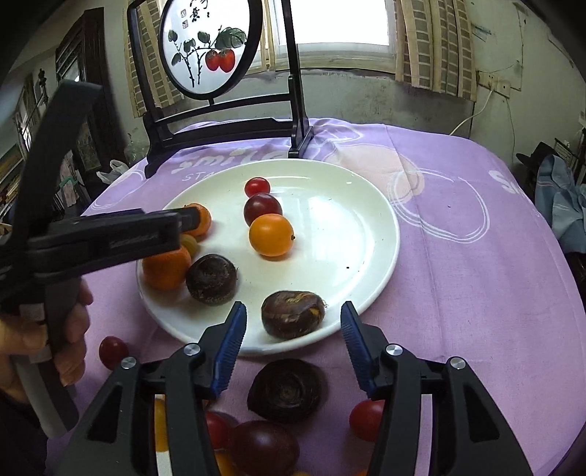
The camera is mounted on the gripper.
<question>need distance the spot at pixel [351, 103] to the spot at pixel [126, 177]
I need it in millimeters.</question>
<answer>887</answer>
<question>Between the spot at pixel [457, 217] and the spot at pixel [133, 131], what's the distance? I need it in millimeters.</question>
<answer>1702</answer>
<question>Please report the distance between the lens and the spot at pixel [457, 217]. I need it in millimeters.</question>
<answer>217</answer>
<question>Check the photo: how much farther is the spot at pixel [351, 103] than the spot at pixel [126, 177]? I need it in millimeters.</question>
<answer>394</answer>
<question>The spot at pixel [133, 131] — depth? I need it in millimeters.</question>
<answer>1069</answer>
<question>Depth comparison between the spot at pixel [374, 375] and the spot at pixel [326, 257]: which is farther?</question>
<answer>spot at pixel [326, 257]</answer>
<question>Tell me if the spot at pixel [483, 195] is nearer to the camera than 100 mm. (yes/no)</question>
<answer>No.</answer>
